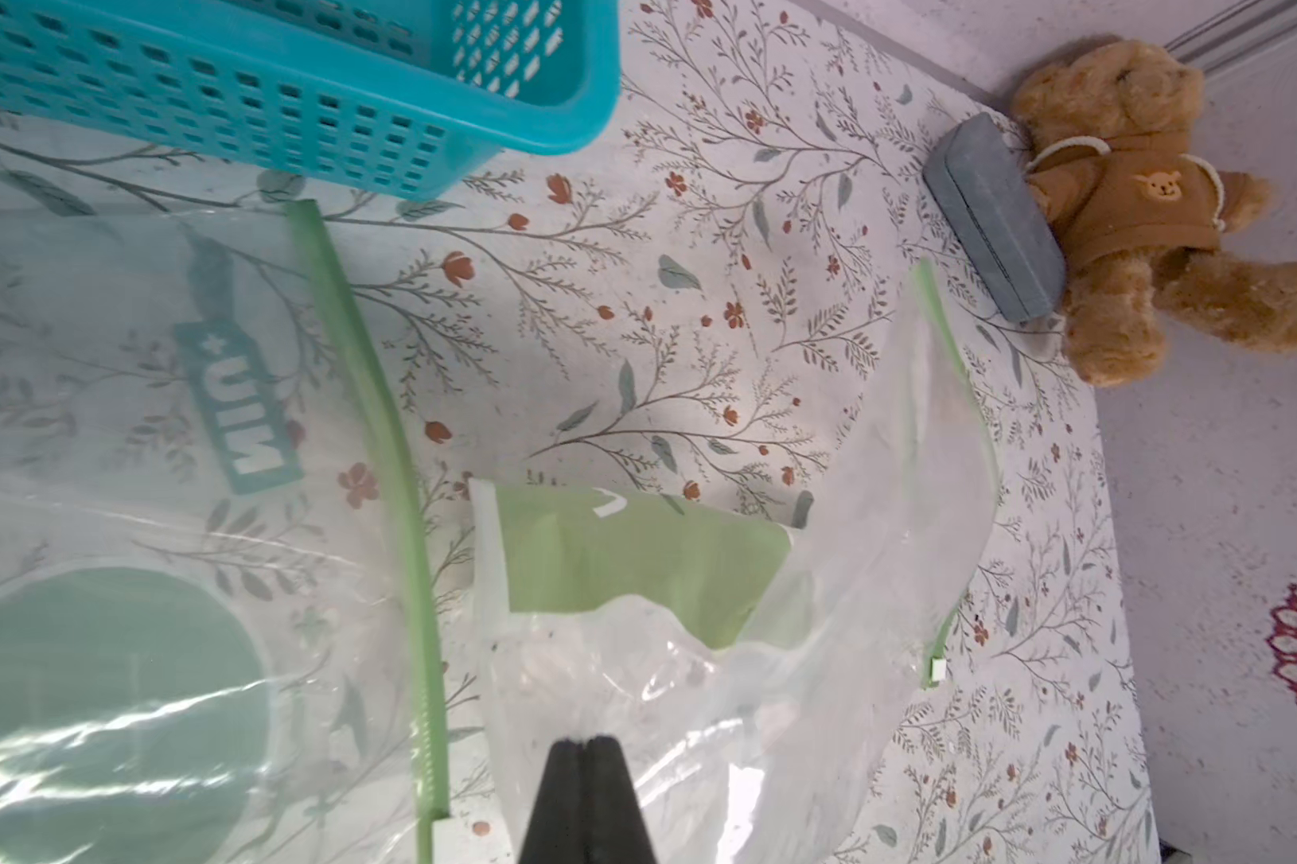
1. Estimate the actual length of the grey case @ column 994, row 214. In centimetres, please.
It's 17.4 centimetres long.
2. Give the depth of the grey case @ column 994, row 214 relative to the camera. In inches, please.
I'd estimate 16.3 inches.
